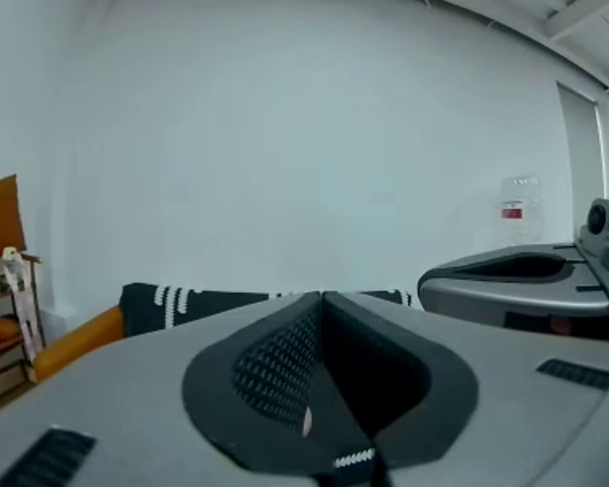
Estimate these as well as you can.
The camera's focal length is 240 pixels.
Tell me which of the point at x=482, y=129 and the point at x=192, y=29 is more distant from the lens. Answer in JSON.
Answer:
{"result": "point at x=482, y=129"}
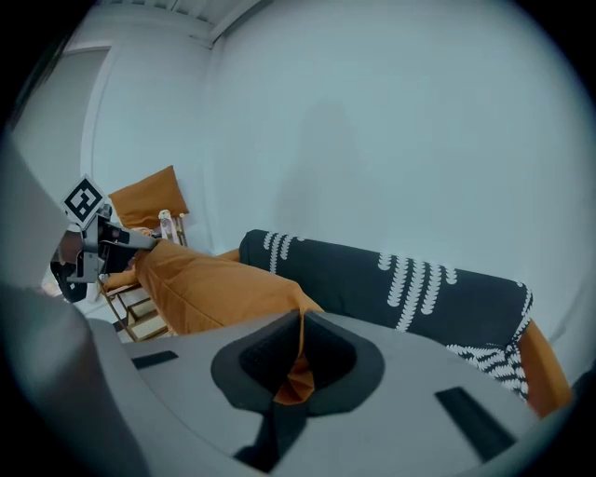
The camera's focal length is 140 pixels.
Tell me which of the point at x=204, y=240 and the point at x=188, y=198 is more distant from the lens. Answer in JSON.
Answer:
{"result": "point at x=204, y=240"}
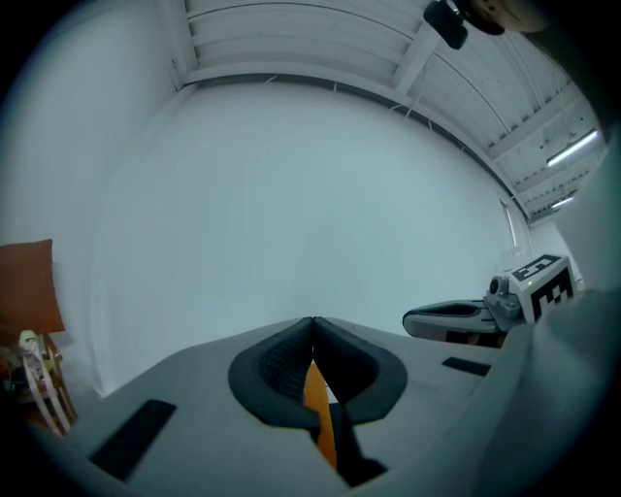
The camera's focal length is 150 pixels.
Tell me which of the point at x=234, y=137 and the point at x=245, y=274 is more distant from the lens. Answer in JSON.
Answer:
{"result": "point at x=234, y=137"}
